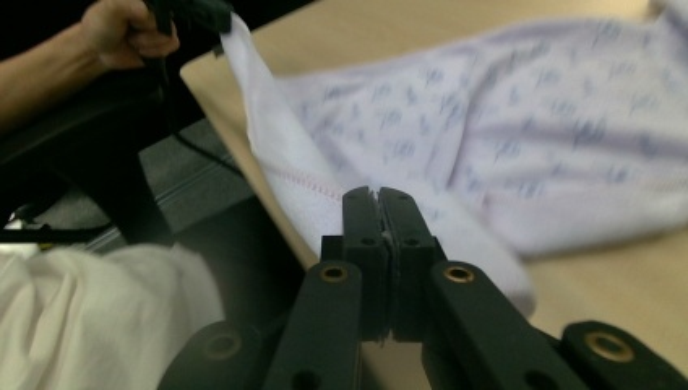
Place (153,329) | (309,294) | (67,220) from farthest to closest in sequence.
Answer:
(67,220), (153,329), (309,294)

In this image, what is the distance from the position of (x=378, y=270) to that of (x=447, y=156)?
248mm

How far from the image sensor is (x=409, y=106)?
36.9 cm

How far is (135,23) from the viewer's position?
0.359 metres

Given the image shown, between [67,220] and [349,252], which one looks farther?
[67,220]

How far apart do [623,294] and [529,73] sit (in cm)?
23.9

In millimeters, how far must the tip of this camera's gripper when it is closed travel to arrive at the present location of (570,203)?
204

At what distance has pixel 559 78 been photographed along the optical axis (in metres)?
0.342

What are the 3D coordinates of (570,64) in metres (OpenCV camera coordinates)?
(0.229, -0.131, 0.353)

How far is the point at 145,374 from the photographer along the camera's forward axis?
247 mm

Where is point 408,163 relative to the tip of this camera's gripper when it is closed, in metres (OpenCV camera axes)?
(0.049, -0.034, 0.202)

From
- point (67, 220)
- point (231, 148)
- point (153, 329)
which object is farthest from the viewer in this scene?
point (67, 220)

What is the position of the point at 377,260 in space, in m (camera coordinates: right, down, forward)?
(0.008, 0.015, 0.080)

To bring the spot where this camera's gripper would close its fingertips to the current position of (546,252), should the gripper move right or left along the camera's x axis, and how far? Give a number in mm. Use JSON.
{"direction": "right", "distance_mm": 126}

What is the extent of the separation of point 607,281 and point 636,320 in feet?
0.082

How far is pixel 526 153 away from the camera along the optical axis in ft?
0.945

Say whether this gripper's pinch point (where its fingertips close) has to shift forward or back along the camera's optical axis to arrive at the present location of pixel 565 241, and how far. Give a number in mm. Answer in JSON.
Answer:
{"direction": "forward", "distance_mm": 120}

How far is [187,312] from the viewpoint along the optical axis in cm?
29.9

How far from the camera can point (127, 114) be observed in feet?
1.454

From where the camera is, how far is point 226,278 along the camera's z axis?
0.353m

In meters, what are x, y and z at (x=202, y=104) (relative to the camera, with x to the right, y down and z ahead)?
(-0.191, -0.122, 0.476)

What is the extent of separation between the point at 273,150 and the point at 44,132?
0.382 m

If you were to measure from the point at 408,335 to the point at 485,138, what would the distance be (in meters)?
0.269

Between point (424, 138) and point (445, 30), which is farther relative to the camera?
point (445, 30)

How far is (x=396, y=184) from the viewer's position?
11.66 inches

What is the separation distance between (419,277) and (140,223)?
581mm
